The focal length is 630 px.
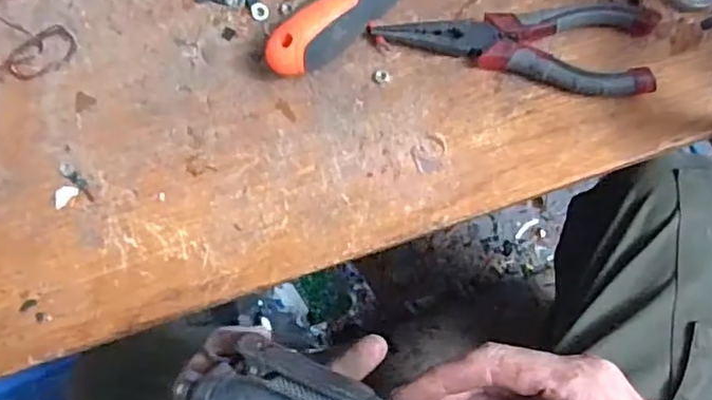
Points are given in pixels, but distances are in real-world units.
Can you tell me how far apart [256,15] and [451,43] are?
12.1 centimetres

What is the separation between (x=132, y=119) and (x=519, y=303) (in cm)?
77.4

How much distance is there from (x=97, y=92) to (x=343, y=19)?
160mm

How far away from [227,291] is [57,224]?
112 mm

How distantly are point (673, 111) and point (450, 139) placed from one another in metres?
0.125

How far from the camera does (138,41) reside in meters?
0.407

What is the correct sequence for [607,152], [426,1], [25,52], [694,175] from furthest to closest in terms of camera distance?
[694,175] > [25,52] > [426,1] > [607,152]

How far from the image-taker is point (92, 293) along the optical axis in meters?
0.377

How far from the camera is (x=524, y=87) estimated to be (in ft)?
1.157

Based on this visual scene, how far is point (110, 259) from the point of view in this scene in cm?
38.0

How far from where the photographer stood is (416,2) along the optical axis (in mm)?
374

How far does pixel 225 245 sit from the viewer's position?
0.367 meters

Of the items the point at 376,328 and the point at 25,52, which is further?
the point at 376,328

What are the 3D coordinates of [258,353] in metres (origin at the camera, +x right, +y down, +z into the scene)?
(-0.041, 0.066, 0.274)

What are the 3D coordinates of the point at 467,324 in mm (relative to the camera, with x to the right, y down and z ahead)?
(189, 209, 1025)

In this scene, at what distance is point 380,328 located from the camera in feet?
3.457

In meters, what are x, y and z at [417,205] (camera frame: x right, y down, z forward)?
(0.036, 0.003, 0.350)

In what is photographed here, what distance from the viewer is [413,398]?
0.916 feet

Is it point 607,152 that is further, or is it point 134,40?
point 134,40

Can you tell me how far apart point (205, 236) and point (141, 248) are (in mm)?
39

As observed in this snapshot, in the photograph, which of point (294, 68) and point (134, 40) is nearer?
point (294, 68)

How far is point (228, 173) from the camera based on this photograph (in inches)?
14.84

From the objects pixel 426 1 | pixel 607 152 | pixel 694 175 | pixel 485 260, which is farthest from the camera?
pixel 485 260
